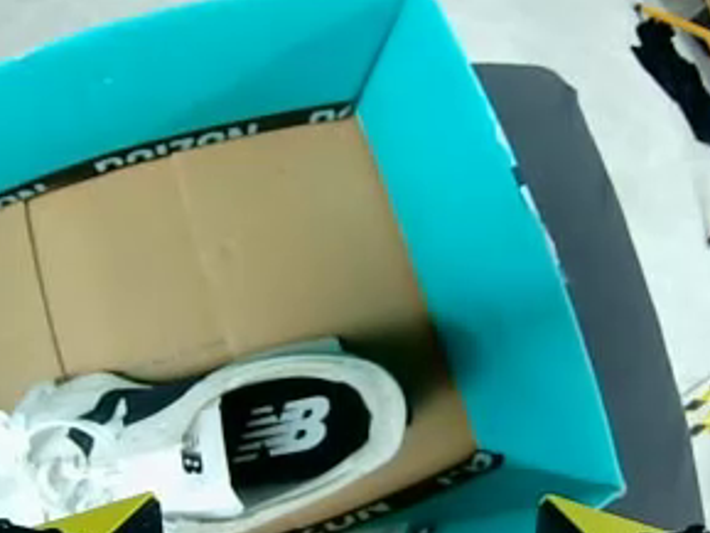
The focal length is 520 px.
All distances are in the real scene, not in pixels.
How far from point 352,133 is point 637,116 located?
1.57m

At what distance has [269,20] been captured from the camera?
24.7 cm

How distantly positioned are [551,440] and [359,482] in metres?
0.13

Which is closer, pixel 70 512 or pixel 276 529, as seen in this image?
pixel 70 512

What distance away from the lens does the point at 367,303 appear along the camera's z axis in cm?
35.7

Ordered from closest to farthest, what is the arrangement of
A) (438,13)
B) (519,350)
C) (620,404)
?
(438,13) → (519,350) → (620,404)

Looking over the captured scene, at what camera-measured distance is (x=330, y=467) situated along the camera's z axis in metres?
0.26

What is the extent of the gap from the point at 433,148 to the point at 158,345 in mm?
212

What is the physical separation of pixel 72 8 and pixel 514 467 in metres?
1.48

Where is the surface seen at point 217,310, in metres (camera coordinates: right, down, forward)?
(-0.091, 0.028, 0.334)

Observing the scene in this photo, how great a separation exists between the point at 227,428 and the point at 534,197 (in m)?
0.30

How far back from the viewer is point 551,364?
24.5 centimetres

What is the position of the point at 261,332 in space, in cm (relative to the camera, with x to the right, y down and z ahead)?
(-6.2, 4.3, 33.7)

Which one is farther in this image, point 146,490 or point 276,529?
point 276,529

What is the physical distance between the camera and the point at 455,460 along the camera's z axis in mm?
343

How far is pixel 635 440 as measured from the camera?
1.301 feet

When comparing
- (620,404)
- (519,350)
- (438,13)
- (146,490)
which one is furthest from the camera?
(620,404)

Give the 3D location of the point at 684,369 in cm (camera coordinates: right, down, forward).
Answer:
(103.7, 29.8, 137.8)

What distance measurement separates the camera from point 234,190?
354 millimetres

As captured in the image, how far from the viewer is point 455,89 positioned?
10.03 inches

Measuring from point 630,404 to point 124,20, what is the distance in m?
0.46

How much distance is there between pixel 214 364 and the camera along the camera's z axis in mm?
326
